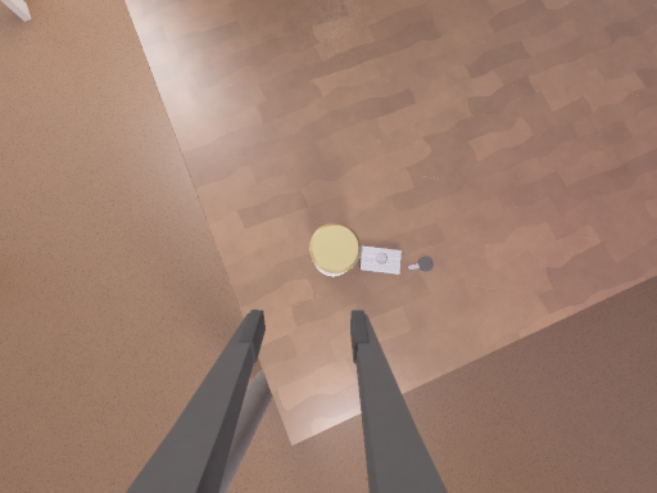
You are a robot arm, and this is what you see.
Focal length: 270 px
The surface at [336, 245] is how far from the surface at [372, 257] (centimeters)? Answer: 12.6
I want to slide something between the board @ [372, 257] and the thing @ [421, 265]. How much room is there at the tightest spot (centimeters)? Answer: 1.6
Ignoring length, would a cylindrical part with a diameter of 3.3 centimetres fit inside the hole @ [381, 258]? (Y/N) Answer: N.
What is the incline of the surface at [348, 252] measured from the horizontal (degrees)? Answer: 0
